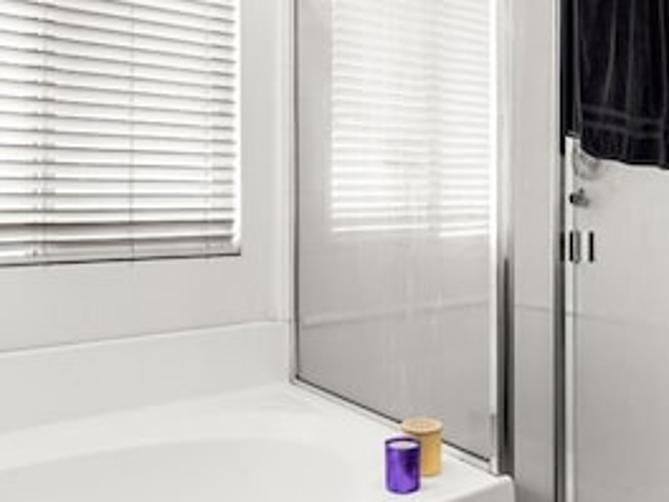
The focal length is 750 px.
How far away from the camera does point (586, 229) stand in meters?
1.94

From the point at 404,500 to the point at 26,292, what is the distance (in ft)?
3.98

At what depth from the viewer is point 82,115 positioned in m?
2.23

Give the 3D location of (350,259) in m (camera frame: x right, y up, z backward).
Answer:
(0.06, -0.02, -2.33)

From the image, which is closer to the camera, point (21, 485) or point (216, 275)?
point (21, 485)

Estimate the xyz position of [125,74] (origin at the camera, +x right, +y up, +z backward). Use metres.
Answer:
(-0.62, 0.54, -2.29)

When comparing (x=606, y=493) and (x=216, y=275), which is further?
(x=216, y=275)

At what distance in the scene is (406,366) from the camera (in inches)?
84.2

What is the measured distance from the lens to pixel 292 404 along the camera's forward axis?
2.38 metres

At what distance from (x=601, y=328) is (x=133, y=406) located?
54.9 inches

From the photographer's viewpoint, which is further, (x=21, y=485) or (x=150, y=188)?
(x=150, y=188)

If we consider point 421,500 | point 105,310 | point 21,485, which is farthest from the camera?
point 105,310

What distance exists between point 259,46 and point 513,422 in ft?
4.82

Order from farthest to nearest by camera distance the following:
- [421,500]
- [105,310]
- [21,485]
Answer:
[105,310] → [21,485] → [421,500]

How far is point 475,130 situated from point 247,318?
109cm

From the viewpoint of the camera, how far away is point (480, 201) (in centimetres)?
184

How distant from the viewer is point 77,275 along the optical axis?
224 centimetres

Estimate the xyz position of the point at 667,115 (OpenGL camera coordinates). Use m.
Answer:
(0.97, 0.39, -2.06)

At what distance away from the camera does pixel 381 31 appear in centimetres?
215

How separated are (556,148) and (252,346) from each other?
122 centimetres

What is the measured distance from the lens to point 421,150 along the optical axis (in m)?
2.04

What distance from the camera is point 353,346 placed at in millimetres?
2346

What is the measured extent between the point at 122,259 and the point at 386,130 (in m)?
0.88
